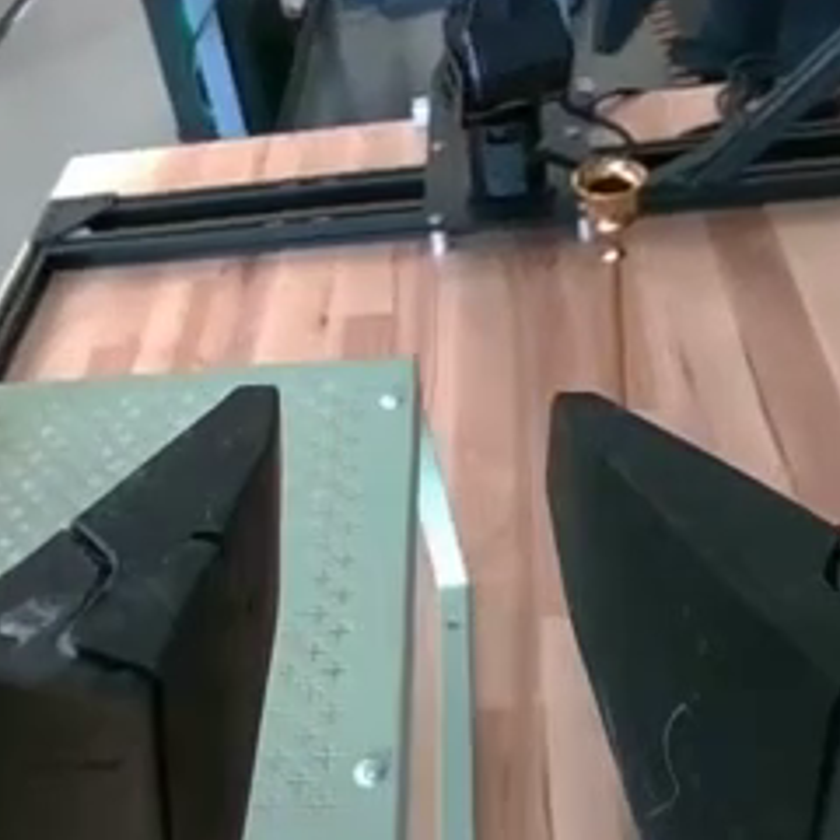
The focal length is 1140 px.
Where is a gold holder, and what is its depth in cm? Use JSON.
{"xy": [607, 180], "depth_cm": 53.6}
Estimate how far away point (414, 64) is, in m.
2.63
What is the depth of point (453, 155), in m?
0.90
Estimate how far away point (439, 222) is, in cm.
83.7
